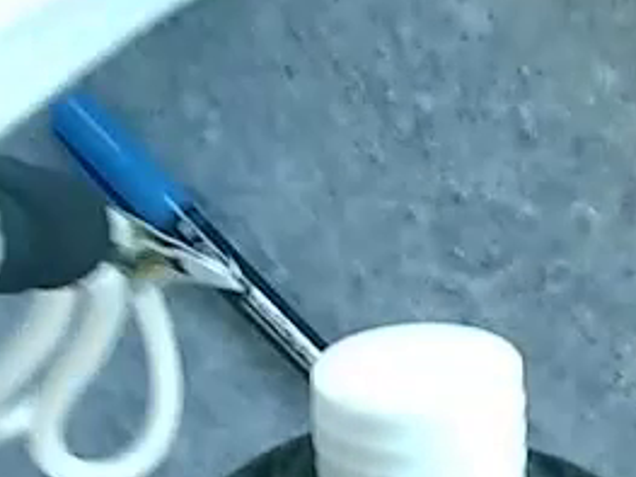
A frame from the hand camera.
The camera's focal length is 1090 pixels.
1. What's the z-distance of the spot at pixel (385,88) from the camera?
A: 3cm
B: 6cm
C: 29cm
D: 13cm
C: 29cm
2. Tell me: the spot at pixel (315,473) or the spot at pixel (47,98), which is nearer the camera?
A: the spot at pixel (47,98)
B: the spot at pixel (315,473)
B: the spot at pixel (315,473)
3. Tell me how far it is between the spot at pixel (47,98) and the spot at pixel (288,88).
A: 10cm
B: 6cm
B: 6cm
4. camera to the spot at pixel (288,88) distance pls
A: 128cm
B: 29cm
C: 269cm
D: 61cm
B: 29cm
